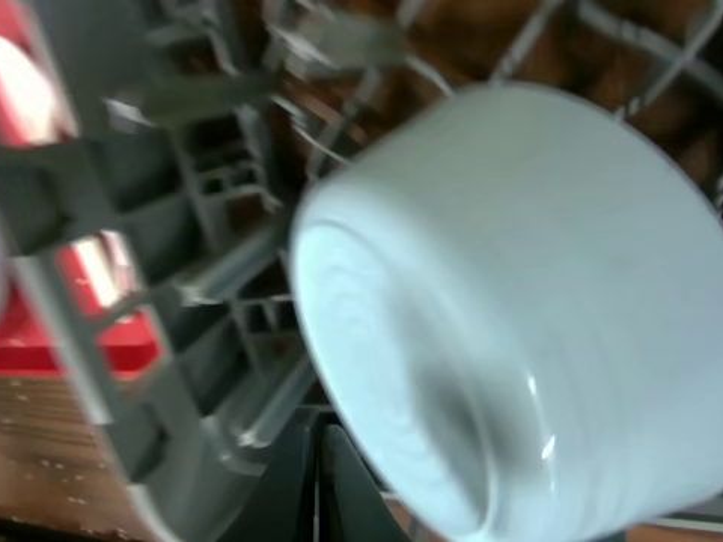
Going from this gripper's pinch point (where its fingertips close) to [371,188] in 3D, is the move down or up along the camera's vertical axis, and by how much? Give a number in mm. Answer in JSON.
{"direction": "up", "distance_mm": 51}

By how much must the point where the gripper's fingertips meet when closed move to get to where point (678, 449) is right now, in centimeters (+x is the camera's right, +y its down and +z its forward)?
(7.0, -0.1, 0.4)

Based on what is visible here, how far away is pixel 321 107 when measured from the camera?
18.5 centimetres

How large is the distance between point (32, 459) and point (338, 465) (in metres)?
0.445

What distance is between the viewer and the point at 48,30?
15.3 cm

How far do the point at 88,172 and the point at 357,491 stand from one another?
5.91 inches

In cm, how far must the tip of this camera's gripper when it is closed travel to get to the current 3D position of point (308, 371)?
9.0

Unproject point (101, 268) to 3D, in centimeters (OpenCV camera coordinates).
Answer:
(-14.7, -0.1, 26.4)

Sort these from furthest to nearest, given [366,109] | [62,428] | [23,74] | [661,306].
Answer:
1. [62,428]
2. [23,74]
3. [366,109]
4. [661,306]

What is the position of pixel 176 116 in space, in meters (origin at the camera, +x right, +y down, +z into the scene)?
(-0.053, -0.044, 0.135)

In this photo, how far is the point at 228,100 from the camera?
15.7 centimetres

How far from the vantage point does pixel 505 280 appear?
8.8 centimetres

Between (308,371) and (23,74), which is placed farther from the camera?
(23,74)

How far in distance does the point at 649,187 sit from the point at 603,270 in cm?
2.0

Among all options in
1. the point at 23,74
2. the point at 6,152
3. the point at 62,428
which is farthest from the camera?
the point at 62,428

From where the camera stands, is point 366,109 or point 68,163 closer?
point 68,163

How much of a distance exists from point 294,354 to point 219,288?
0.161 feet

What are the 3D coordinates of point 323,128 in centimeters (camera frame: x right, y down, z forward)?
(-1.5, -5.5, 18.7)

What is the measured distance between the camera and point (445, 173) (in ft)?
0.324

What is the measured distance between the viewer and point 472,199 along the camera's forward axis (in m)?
0.095

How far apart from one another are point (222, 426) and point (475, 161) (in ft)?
0.493

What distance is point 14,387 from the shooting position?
0.358m

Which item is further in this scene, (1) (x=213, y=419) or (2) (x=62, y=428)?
(2) (x=62, y=428)

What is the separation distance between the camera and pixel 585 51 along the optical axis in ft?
0.516

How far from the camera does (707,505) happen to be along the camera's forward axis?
16.9 centimetres

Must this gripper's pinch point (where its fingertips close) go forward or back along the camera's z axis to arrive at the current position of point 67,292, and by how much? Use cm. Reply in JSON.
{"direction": "forward", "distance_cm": 5.6}

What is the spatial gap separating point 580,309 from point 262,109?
147 millimetres
